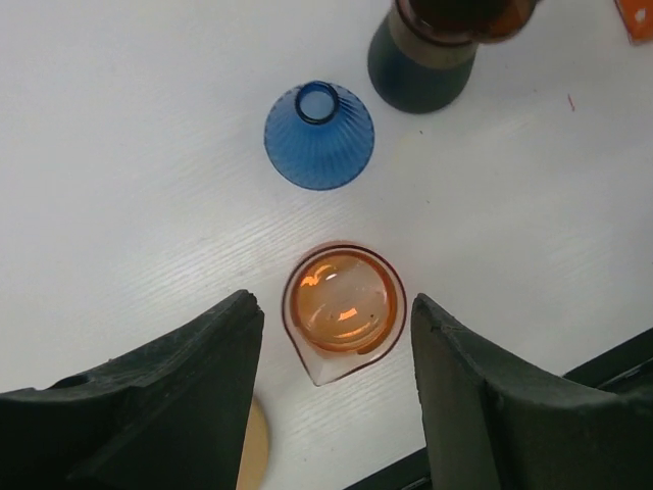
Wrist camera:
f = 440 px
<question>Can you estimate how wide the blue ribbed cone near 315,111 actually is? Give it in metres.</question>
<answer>0.093</answer>
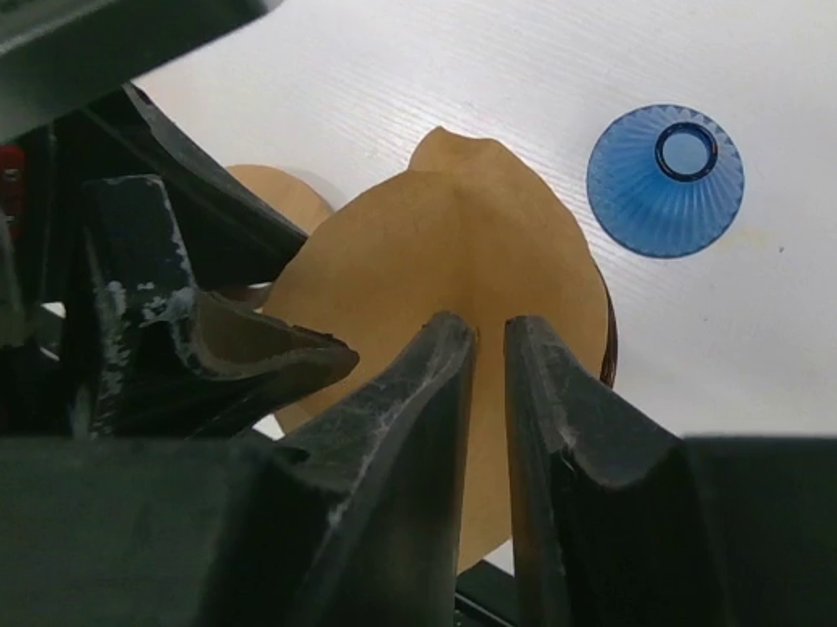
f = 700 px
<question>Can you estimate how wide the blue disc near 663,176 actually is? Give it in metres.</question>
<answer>0.092</answer>
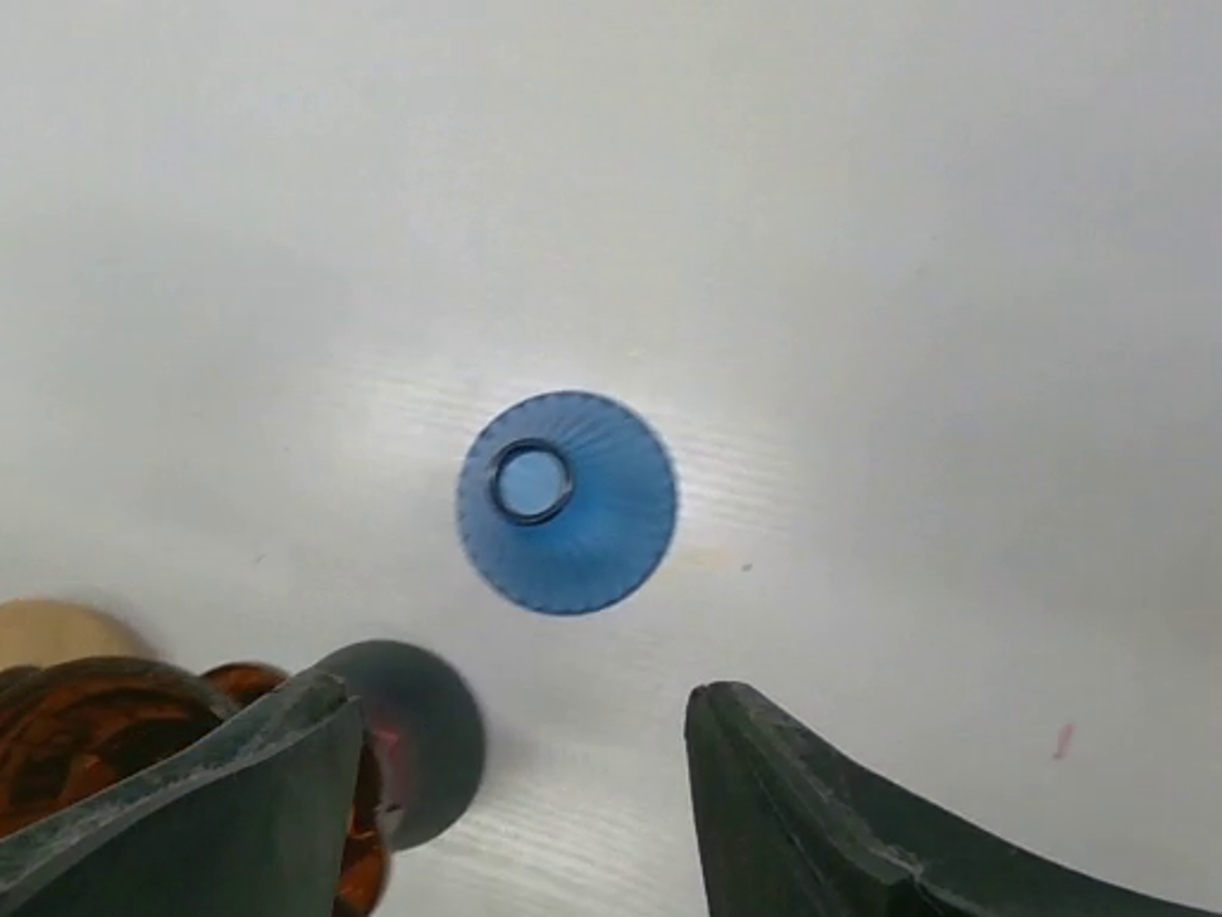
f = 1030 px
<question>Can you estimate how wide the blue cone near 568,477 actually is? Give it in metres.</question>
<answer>0.093</answer>
